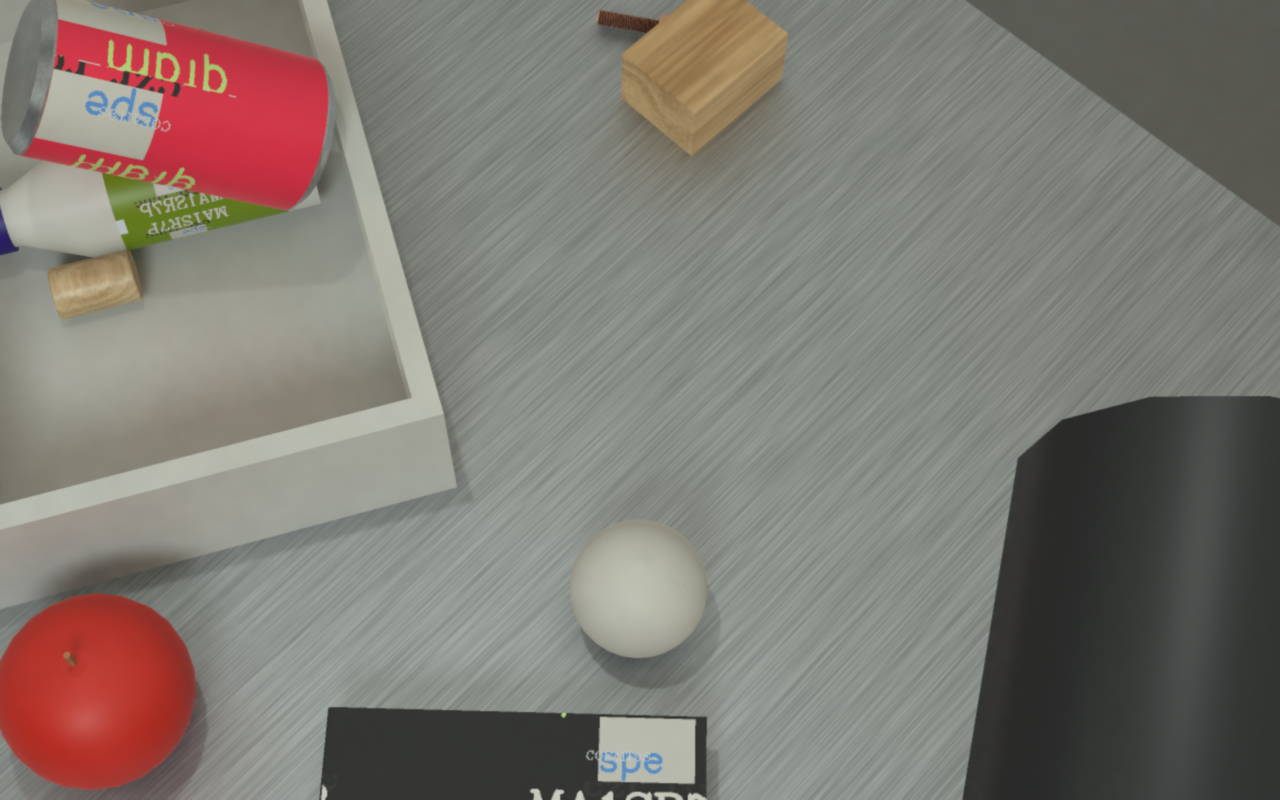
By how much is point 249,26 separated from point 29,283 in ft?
0.557

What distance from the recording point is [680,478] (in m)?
0.829

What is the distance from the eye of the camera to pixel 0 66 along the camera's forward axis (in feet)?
3.000

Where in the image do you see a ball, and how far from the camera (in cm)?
(638,588), 74.8 cm

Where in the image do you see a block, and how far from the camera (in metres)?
[703, 68], 0.881 metres

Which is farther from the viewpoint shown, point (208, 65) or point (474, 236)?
point (474, 236)

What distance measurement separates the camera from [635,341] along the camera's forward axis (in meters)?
0.858

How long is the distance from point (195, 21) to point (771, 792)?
469 millimetres

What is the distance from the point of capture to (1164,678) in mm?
300

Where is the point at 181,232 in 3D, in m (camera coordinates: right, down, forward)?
(-0.207, -0.076, 0.850)

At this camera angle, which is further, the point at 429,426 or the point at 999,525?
the point at 999,525

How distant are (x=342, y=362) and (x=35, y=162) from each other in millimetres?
185

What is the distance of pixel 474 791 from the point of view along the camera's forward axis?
29.07 inches

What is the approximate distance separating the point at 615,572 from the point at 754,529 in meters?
0.091

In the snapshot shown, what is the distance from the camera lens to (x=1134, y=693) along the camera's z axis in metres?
0.301

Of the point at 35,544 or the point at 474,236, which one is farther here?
the point at 474,236

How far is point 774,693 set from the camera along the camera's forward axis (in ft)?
2.582

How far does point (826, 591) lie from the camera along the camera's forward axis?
2.648ft

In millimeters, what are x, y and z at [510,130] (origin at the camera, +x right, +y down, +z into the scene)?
(-62, -130, 907)
